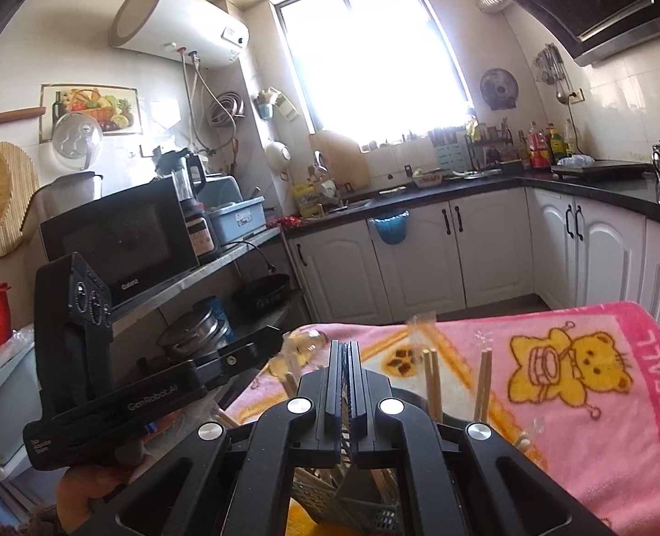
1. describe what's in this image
A black gripper reaches toward a slotted basket holding wooden utensils on a pink cartoon-print cloth, in a kitchen with white cabinets, dark countertops, a microwave on a side shelf and a bright window.
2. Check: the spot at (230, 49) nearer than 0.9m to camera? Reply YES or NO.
NO
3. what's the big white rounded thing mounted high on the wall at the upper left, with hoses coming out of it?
It's a wall-mounted water heater.
